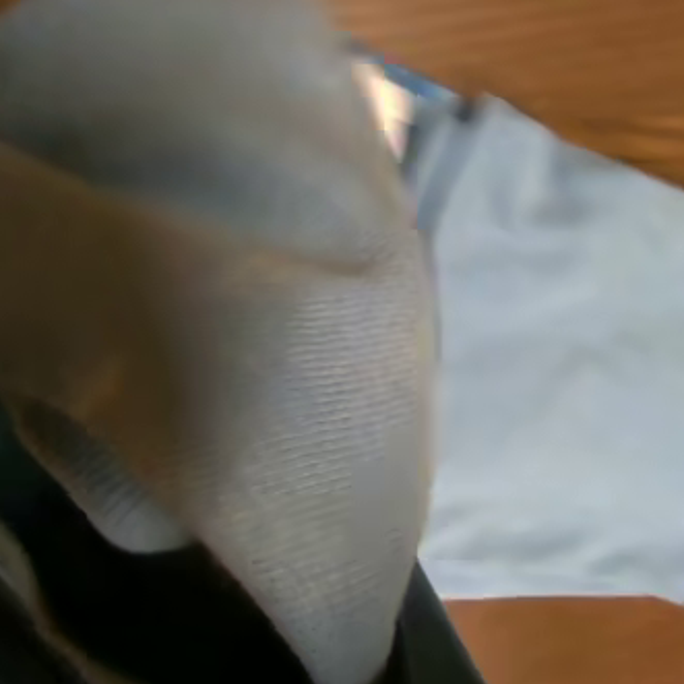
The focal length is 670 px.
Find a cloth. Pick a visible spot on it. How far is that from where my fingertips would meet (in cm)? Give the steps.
Where the fingertips would meet: at (346, 576), depth ≈ 9.5 cm
Cloth: at (629, 296), depth ≈ 29.5 cm
Forward = object depth - fingertip depth = 29.5 - 9.5 = 20.0 cm
Right of the fingertips ≈ 12.2 cm
Down from the fingertips ≈ -5.2 cm
Total distance = sqrt(forward^2 + right^2 + down^2) = sqrt(20.0^2 + 12.2^2 + (-5.2)^2) = 24.0 cm
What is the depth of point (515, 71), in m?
0.250
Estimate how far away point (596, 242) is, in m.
0.282
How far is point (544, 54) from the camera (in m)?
0.252
